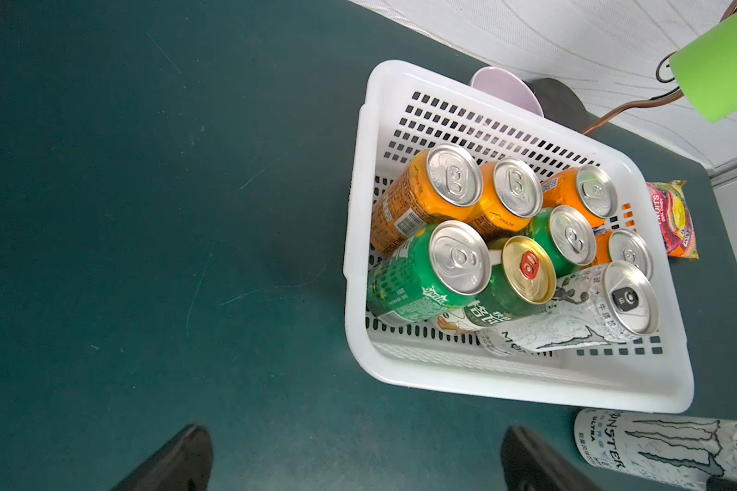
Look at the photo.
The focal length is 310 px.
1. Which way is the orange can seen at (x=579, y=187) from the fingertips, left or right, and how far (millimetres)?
212 millimetres to the right.
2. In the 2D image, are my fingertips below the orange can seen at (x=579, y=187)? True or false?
True.
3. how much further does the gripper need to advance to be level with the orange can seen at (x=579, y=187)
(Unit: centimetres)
23.4 centimetres or so.
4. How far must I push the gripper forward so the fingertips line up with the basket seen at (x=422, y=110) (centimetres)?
Approximately 28.4 centimetres.
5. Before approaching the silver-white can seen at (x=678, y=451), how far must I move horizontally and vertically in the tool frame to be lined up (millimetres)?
Shift 276 millimetres to the right and 165 millimetres down.
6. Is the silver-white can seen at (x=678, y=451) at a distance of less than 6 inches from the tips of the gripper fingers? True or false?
false
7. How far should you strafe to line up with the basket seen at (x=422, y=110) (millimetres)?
About 66 millimetres to the right, I think.
